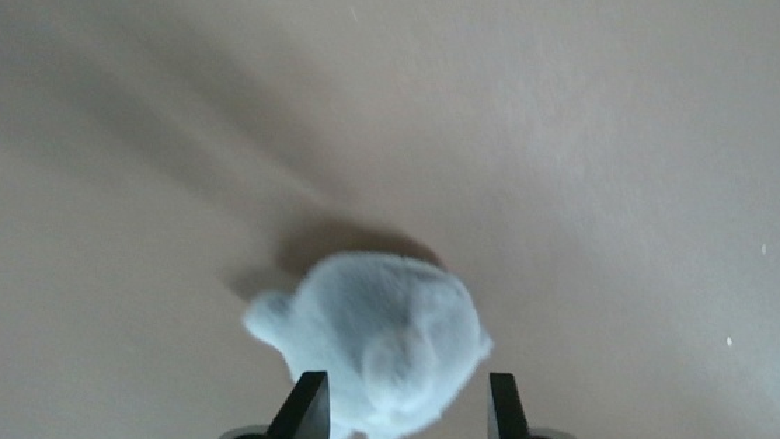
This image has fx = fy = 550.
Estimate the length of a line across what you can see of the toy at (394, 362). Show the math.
Actual span ≈ 8.4 cm
Edge pixels: (323, 260), (435, 420)
Apparent span = √((435 - 323)² + (420 - 260)²) = 195 px
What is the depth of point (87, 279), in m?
0.25
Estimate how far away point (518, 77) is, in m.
0.24
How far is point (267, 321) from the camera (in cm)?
25.7
